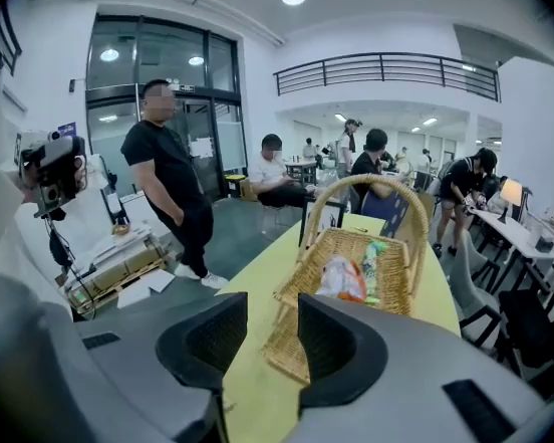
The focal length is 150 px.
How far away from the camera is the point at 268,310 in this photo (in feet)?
1.215

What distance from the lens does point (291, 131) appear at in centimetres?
486.8

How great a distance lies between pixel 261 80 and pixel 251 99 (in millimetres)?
767

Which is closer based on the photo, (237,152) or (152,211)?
(152,211)

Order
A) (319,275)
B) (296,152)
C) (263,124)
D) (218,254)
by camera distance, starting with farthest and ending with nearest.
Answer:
(296,152) → (263,124) → (218,254) → (319,275)

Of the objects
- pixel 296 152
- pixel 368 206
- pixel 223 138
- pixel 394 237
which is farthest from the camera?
pixel 296 152

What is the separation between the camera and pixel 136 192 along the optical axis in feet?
6.821

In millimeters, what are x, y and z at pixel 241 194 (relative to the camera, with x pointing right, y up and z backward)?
(-867, 659, -3603)

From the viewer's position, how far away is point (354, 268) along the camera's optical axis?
7.75 inches

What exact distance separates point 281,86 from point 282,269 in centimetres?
522.6

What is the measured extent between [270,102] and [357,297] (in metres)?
5.052

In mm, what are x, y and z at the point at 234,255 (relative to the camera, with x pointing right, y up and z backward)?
(-511, -411, -1764)

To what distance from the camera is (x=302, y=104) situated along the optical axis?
3.488 meters

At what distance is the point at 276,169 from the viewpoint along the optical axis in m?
1.746

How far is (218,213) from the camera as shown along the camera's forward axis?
9.657 ft

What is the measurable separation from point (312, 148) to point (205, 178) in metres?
3.237

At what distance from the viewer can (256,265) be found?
528 millimetres

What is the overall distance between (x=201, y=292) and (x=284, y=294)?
1.426 m

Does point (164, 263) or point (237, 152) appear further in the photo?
point (237, 152)

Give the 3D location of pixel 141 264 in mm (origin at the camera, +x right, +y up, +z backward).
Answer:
(-1494, -480, -1305)

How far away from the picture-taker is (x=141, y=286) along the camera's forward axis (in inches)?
47.03

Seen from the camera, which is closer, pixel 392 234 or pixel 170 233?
pixel 392 234

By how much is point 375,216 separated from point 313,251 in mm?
1191
